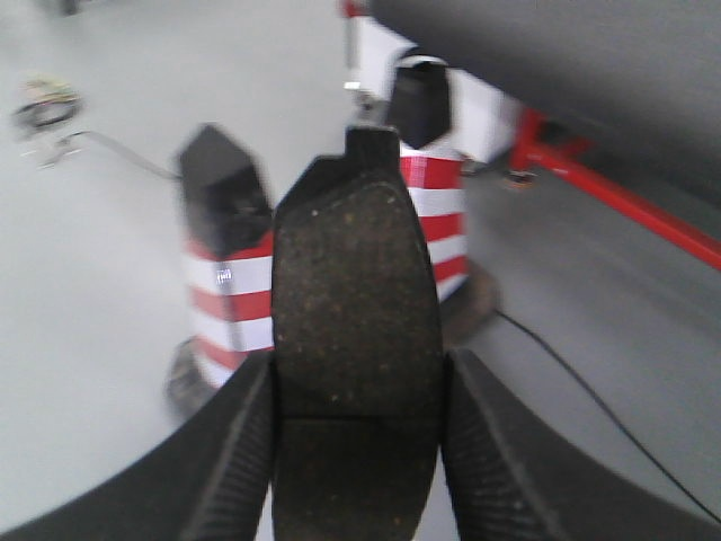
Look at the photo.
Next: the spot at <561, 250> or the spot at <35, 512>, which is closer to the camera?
The spot at <35, 512>.
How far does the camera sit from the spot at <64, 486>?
107 centimeters.
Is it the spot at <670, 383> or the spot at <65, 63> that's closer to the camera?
The spot at <670, 383>.
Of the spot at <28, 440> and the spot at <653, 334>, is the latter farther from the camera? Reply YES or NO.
YES.
